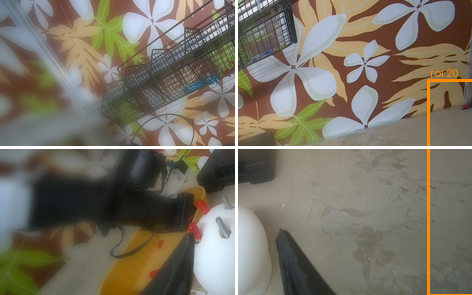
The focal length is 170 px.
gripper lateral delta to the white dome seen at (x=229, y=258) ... left: 0.8 cm
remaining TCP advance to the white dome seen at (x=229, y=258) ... 6.4 cm
